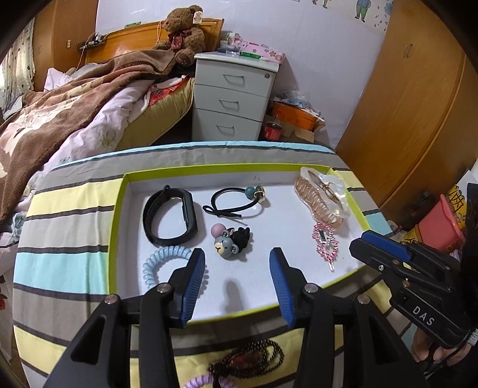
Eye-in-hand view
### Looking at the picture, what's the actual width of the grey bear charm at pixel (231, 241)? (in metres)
0.023 metres

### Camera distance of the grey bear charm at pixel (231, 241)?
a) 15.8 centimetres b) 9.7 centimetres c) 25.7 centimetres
a

